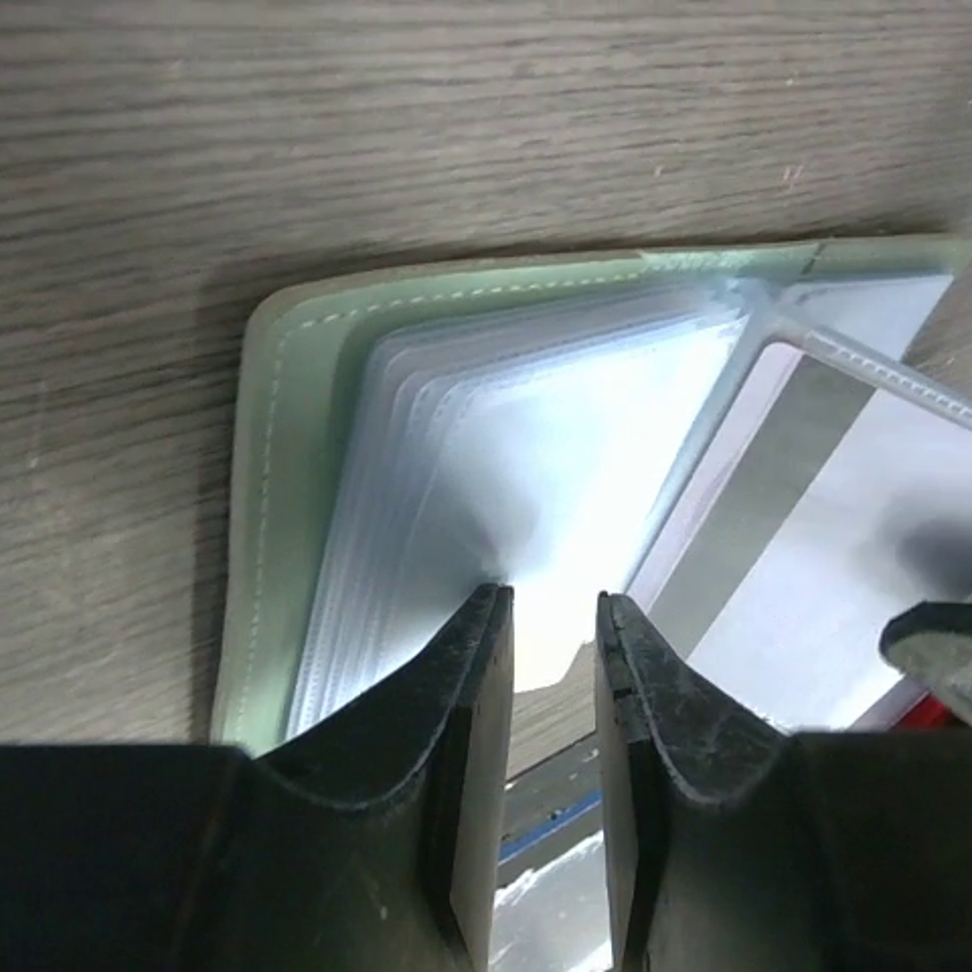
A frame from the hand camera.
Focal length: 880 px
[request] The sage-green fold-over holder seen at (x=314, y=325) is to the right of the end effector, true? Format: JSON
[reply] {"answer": false}
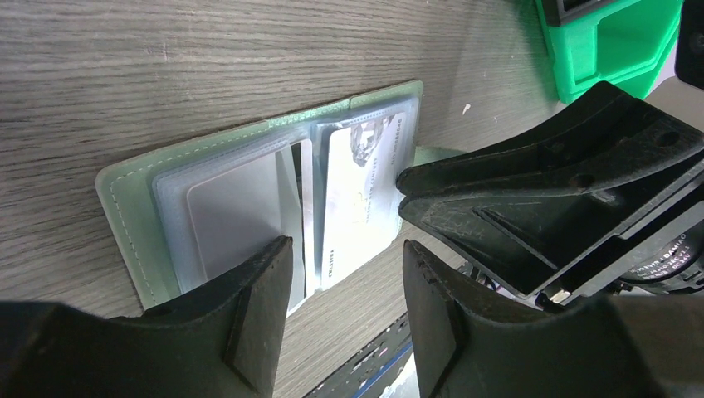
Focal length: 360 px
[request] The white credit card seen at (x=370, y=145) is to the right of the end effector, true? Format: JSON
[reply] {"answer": true}
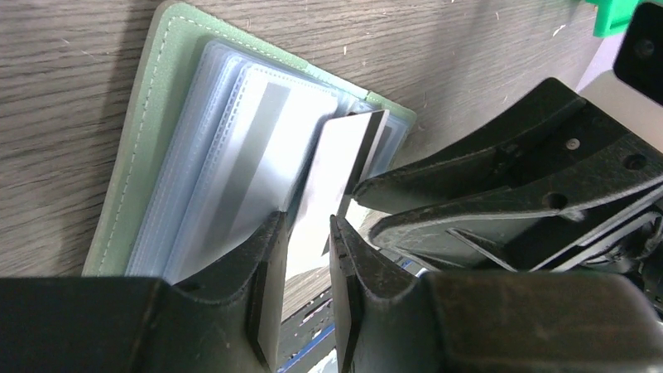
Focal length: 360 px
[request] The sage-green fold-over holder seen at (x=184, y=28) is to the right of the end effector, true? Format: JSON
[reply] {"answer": false}
